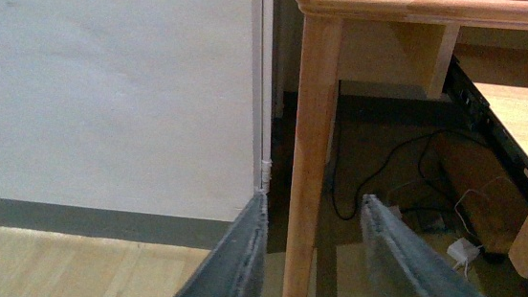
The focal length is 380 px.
- Estimate how much forward motion is left before the fingertips draw even with the desk leg.
- 298 mm
